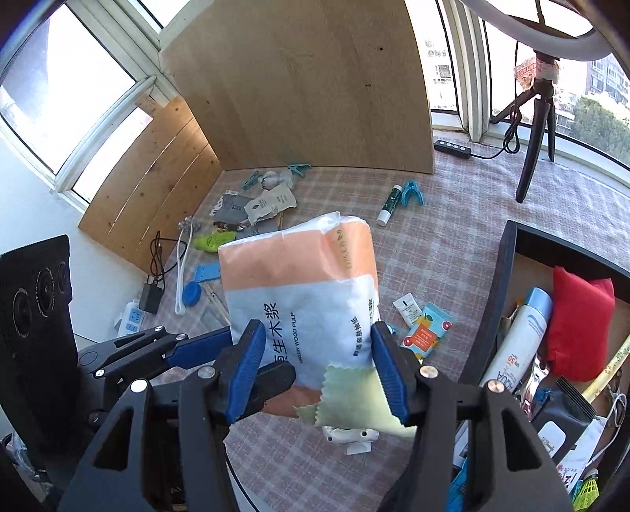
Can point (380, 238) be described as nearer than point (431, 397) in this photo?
No

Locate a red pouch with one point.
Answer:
[583,327]

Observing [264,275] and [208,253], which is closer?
[264,275]

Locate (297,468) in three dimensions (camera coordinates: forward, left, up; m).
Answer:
(0.221, 0.023, -0.256)

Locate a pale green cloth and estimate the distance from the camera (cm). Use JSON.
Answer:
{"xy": [354, 398], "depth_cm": 10.4}

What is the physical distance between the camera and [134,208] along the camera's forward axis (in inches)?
18.31

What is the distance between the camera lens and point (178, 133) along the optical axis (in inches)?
20.07

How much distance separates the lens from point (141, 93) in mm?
411

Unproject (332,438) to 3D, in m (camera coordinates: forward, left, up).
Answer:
(0.187, -0.017, -0.168)

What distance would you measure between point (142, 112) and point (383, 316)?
28.77 inches

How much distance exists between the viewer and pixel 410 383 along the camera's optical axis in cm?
7.1

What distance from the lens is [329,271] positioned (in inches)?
4.04

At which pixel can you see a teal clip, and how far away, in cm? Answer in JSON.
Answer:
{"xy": [411, 186], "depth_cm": 33.3}

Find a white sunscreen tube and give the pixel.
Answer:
(520, 335)

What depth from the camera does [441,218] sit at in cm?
29.6

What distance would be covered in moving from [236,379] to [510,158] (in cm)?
46.3

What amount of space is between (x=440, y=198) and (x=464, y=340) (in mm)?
200

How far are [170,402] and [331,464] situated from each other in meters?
0.250

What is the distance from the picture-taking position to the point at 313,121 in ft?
1.191

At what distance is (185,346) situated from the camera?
0.397 ft

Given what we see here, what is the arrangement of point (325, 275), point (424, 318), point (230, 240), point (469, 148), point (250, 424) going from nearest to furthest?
point (325, 275) → point (424, 318) → point (250, 424) → point (469, 148) → point (230, 240)
